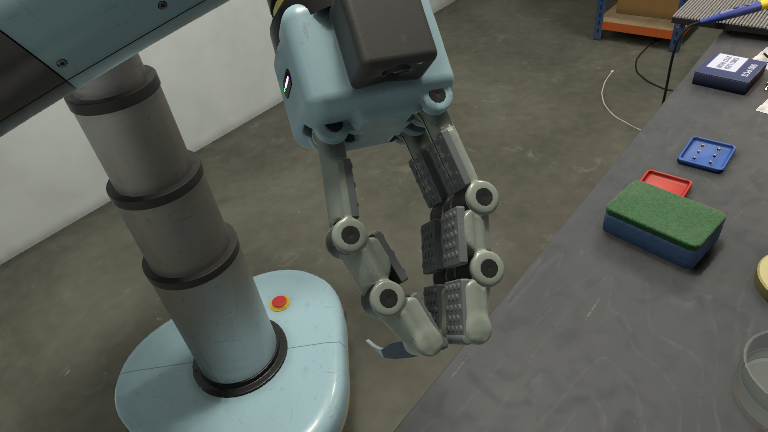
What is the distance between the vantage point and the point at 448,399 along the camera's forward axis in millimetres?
440

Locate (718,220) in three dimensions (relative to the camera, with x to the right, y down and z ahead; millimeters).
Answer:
(323, 4, 516)

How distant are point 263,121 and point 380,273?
2.34 meters

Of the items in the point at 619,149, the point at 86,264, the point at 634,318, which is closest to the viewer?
the point at 634,318

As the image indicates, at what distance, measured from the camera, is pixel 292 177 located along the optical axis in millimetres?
2069

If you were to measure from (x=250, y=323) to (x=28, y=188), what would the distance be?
1.34m

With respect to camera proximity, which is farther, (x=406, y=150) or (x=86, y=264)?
(x=406, y=150)

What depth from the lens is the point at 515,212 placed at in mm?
1754

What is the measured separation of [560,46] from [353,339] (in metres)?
1.98

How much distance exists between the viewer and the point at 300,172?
209.0 cm

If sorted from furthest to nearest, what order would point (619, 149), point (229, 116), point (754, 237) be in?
point (229, 116) → point (619, 149) → point (754, 237)

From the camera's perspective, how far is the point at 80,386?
4.670ft

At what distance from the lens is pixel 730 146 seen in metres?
0.65

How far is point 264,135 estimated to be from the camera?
7.711 ft

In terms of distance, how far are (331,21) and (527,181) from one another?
1.74m

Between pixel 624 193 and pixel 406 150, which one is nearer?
pixel 624 193

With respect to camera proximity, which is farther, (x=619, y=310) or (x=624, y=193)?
(x=624, y=193)

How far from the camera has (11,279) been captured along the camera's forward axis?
1.80 metres

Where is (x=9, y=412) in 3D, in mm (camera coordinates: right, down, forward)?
(-970, 509, 1387)

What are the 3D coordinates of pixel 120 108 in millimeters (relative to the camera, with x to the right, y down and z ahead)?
(-341, -139, 692)

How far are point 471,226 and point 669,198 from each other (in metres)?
0.42

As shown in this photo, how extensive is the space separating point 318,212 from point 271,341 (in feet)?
2.79

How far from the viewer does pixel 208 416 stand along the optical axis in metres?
1.01
